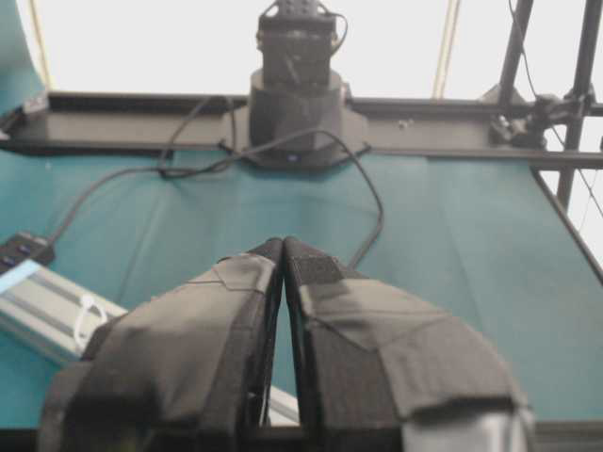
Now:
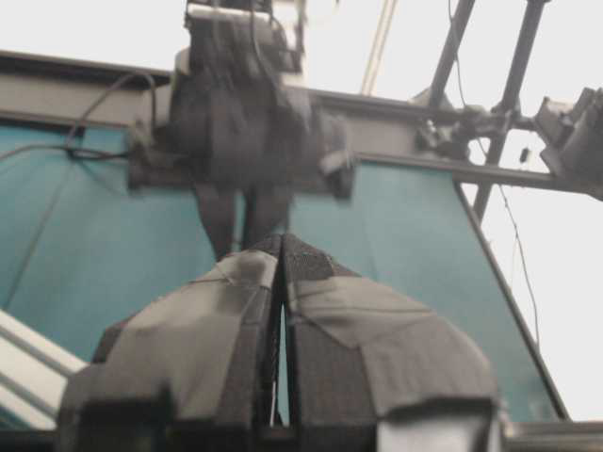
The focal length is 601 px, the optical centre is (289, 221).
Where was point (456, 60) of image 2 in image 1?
[522, 53]
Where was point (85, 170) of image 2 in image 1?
[176, 187]
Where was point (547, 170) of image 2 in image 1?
out of view
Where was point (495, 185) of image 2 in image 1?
[576, 170]
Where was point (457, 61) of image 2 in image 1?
[523, 54]
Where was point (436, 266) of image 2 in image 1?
[520, 250]
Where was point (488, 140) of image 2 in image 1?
[564, 127]
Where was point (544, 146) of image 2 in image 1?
out of view
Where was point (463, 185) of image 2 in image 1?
[542, 172]
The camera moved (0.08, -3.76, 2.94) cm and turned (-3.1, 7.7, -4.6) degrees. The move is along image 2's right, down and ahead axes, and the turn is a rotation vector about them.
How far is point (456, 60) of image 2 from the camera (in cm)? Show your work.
Match in image 1: (522, 53)
Lens distortion: small
With the camera's turn undone = (522, 53) rotated by (3.1, -7.7, 4.6) degrees = (449, 41)
Shift in y = 41 − 60 = -19 px
Pixels from centre = 41 − 221 = -180 px
Depth = (focal length × move down − pixels from centre × move ahead) / shift = (601 × (-3.76) − (-180) × 2.94) / (-19) = (-2259.76 − (-529.2)) / (-19) = -1730.56 / (-19) = 91.1 cm
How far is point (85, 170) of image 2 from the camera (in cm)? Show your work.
Match in image 1: (176, 187)
Lens distortion: small
With the camera's turn undone = (176, 187) rotated by (3.1, -7.7, 4.6) degrees = (94, 140)
Shift in y = 140 − 170 = -30 px
Pixels from centre = 140 − 221 = -81 px
Depth = (focal length × move down − pixels from centre × move ahead) / shift = (601 × (-3.76) − (-81) × 2.94) / (-30) = (-2259.76 − (-238.14)) / (-30) = -2021.62 / (-30) = 67.4 cm
